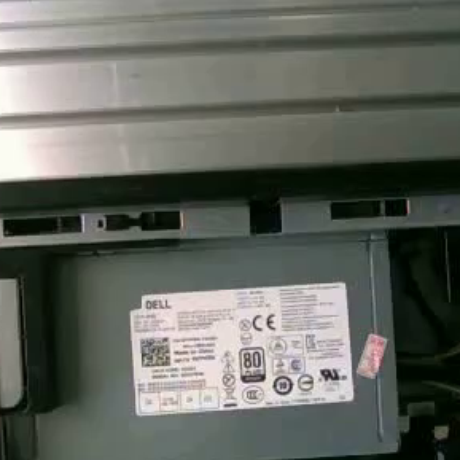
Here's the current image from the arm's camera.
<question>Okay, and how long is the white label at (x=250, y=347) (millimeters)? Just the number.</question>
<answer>77</answer>
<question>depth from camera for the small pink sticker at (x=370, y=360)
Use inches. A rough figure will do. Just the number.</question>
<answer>9</answer>
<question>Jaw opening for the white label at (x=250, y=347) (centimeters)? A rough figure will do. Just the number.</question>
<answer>4</answer>
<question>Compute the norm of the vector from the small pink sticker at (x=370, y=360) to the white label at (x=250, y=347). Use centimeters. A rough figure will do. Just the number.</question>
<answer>4</answer>
